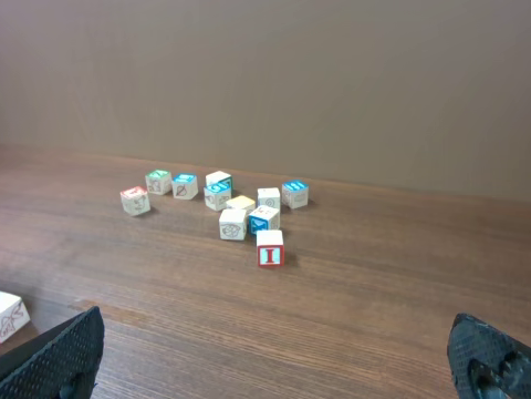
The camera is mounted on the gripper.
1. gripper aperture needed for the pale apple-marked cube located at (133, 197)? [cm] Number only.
4
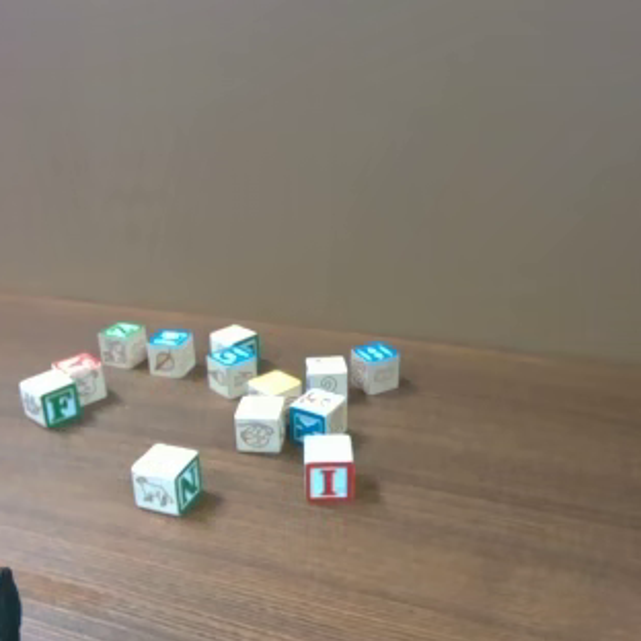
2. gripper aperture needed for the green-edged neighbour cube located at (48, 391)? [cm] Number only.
4
